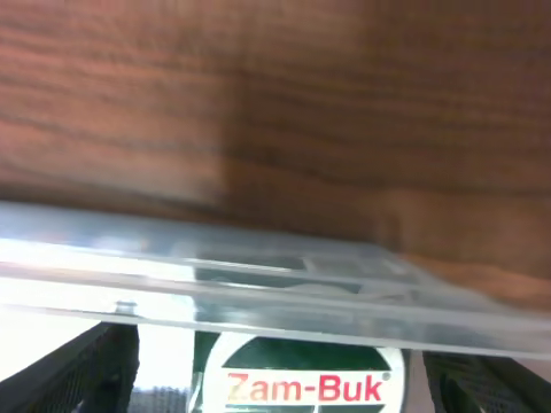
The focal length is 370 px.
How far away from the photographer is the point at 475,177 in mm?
155

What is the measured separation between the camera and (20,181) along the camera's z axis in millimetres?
144

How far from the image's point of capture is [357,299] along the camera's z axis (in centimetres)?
15.6

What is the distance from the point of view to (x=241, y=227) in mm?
152

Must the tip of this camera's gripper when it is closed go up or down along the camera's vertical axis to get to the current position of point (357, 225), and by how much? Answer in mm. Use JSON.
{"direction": "up", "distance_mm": 27}

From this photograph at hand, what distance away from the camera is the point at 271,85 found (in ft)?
0.476

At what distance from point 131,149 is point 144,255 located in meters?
0.042

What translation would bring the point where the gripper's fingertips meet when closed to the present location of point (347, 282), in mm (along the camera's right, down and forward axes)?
(29, -2, 61)

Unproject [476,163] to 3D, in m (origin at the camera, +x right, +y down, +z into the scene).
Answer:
(0.085, -0.018, 0.154)

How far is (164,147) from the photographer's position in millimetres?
146

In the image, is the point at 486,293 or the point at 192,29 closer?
the point at 192,29

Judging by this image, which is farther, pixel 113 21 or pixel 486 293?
pixel 486 293

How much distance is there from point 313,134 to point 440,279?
0.272 feet

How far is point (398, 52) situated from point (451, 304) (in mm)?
109

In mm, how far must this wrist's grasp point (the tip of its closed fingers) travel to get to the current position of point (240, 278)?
60

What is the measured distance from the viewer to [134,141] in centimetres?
14.5

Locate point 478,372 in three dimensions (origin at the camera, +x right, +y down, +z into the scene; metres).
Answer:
(0.039, 0.032, 0.070)

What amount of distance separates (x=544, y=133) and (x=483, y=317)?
0.083 meters

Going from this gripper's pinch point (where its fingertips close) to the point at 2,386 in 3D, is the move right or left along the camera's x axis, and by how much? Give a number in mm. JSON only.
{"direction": "left", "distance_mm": 45}

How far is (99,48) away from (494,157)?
163 mm

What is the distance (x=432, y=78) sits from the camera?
0.486 ft

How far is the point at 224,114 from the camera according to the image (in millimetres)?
145

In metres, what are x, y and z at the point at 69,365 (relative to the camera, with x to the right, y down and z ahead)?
(-0.036, 0.028, 0.066)

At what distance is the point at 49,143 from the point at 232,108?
7.1 centimetres
